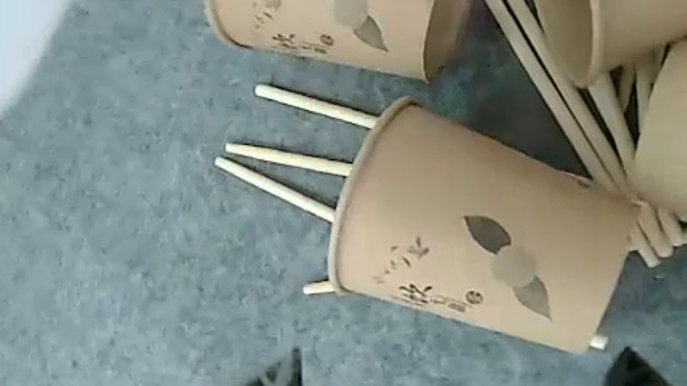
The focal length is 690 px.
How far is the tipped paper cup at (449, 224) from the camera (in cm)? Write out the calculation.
True span ≈ 9.0 cm
Opposite edges: (345, 184), (613, 288)
Apparent span = √((613 - 345)² + (288 - 184)²) = 287 px
Distance from the camera = focal length · true span / apparent span = 690 · 9.0 / 287 = 21.6 cm
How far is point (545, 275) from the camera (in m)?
0.212
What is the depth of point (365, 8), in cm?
25.2
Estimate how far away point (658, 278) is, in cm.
25.2
